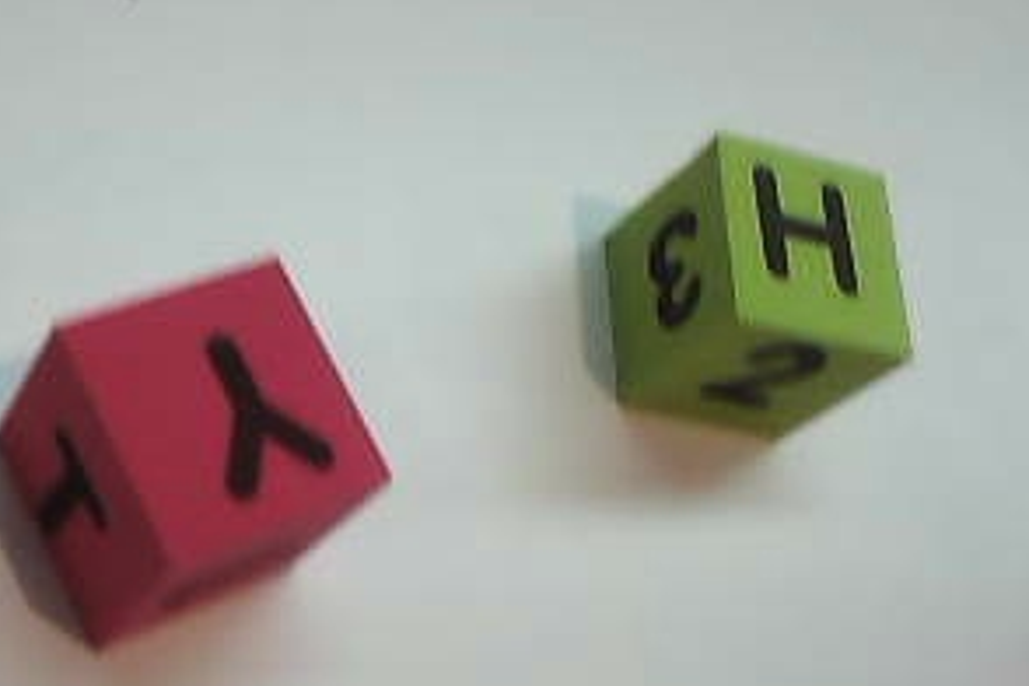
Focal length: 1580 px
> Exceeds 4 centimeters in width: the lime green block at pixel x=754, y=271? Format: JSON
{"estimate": true}
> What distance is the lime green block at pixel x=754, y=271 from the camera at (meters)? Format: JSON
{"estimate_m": 0.366}
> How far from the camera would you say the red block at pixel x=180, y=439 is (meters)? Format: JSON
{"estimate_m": 0.286}
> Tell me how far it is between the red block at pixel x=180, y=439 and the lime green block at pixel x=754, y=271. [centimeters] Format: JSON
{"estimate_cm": 15.3}
